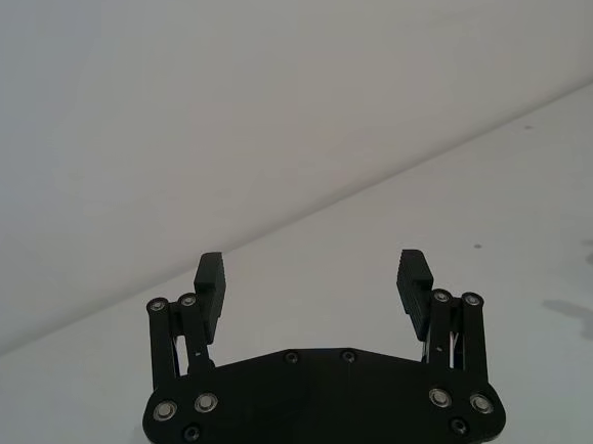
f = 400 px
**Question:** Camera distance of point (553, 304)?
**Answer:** The camera is 26.7 centimeters from point (553, 304).

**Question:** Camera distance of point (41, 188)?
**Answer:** The camera is 29.6 centimeters from point (41, 188).

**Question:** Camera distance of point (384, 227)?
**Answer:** The camera is 37.6 centimeters from point (384, 227).

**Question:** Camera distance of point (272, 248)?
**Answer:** The camera is 37.9 centimeters from point (272, 248).

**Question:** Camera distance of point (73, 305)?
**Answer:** The camera is 34.0 centimeters from point (73, 305).

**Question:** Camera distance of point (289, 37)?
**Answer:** The camera is 35.0 centimeters from point (289, 37).

